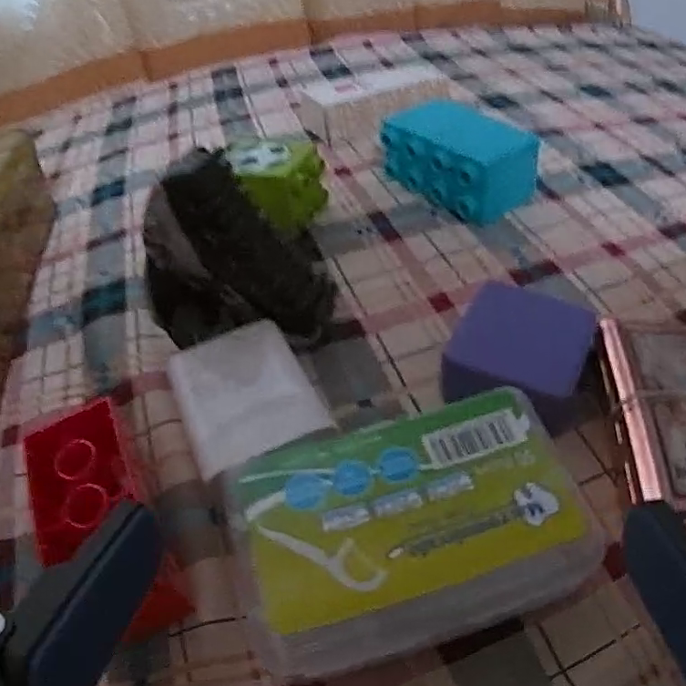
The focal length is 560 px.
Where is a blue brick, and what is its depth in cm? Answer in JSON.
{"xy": [475, 165], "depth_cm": 21.9}
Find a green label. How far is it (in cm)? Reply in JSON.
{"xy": [388, 514], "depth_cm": 11.7}
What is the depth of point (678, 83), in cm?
39.1
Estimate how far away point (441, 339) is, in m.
0.190
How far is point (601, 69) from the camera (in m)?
0.402
